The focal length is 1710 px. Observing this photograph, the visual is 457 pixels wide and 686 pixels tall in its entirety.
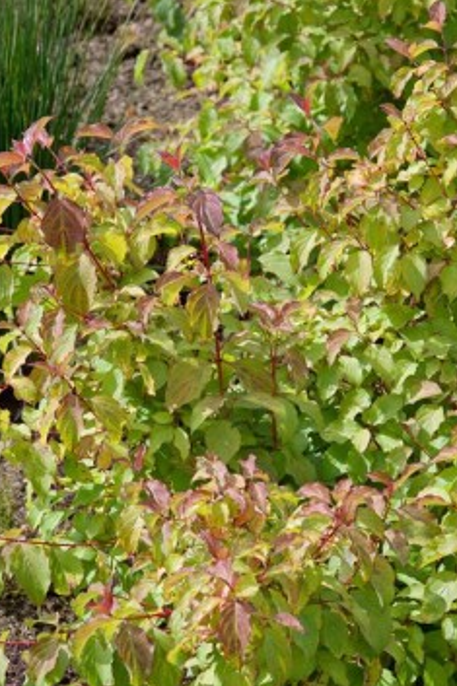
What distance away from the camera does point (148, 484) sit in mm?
2341

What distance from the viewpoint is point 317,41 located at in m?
3.48

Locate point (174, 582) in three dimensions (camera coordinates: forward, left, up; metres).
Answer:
(2.22, 0.07, -0.31)

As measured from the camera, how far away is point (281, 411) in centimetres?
243

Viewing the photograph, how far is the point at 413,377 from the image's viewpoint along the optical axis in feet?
8.84

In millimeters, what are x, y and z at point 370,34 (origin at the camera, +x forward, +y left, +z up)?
(3496, -288, 625)

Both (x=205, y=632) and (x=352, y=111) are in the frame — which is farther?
(x=352, y=111)

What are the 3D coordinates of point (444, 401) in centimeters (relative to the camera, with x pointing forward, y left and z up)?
(291, -37, -10)

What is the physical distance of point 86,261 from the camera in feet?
7.68

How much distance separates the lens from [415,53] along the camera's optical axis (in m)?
2.88

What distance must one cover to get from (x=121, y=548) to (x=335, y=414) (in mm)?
472

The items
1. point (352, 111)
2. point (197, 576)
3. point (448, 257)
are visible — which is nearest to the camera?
point (197, 576)

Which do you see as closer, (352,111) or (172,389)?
(172,389)

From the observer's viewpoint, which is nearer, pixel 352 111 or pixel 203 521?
pixel 203 521

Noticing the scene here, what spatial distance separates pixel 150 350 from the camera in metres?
2.47

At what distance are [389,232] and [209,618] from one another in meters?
0.79

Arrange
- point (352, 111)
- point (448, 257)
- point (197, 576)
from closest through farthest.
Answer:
1. point (197, 576)
2. point (448, 257)
3. point (352, 111)

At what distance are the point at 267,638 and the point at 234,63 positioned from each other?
1884 mm

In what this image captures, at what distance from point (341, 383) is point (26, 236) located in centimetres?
55

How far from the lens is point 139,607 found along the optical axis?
2.35 meters

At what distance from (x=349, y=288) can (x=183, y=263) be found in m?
0.34

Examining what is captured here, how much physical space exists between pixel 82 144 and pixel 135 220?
148 centimetres

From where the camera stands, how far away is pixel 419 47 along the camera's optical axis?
9.49 ft
